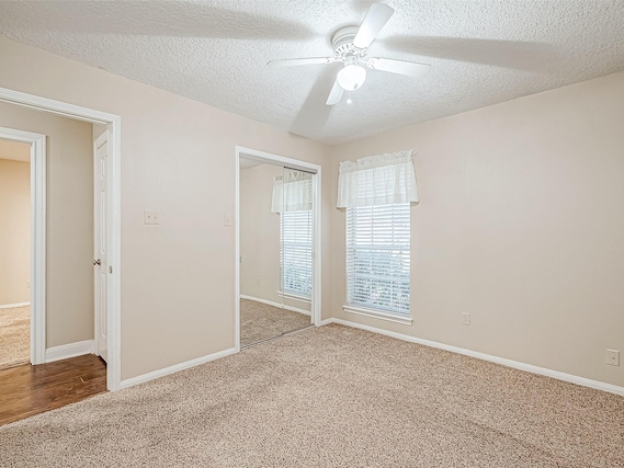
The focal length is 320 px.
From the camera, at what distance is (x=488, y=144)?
309cm

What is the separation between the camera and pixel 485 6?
1.72m

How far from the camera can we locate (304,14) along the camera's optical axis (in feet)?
5.87

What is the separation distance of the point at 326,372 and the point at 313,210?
2.13 meters

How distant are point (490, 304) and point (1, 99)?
4103 millimetres

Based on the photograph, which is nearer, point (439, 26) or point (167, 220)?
point (439, 26)

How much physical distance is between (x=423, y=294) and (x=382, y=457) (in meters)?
2.08

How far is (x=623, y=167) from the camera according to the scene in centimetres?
242

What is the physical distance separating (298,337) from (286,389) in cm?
129

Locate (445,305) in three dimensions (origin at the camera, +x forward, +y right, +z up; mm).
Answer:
(3396, 1406, -749)

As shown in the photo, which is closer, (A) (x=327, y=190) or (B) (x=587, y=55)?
(B) (x=587, y=55)

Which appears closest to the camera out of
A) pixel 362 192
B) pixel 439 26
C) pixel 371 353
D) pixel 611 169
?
pixel 439 26

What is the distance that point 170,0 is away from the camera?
1.70m

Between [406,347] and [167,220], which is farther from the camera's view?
[406,347]

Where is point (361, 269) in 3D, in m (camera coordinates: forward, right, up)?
(4.19, 0.64, -0.45)

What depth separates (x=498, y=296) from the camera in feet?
9.98

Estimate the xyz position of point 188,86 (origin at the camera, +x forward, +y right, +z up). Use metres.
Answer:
(2.69, -1.02, 1.22)

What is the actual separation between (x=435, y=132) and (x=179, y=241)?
2809 millimetres

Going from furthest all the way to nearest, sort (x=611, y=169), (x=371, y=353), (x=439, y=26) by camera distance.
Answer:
(x=371, y=353) → (x=611, y=169) → (x=439, y=26)

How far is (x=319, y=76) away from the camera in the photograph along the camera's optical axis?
2.48 meters

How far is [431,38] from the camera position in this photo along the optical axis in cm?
201

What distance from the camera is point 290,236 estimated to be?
4.61 metres

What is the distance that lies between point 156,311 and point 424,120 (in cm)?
322
